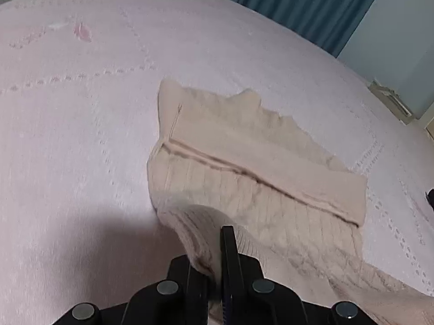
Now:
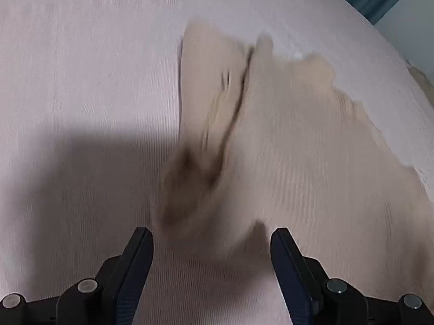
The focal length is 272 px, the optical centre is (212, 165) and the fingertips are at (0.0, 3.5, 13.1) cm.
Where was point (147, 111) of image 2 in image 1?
[143, 139]
